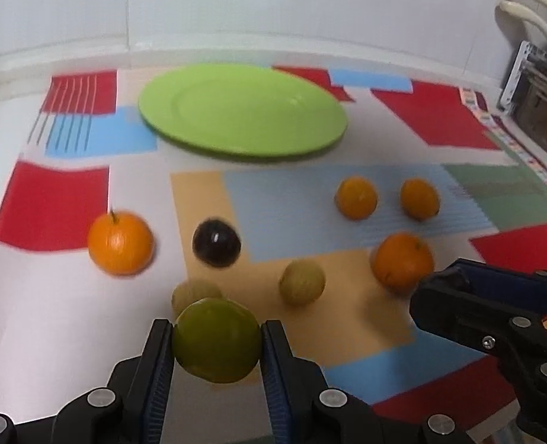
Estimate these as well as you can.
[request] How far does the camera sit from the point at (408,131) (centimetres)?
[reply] Measured from the camera, the point at (408,131) is 42.8 cm away.
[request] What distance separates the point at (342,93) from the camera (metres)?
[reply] The distance from the camera to the point at (342,93) is 0.478 m.
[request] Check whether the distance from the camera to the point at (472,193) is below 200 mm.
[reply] no
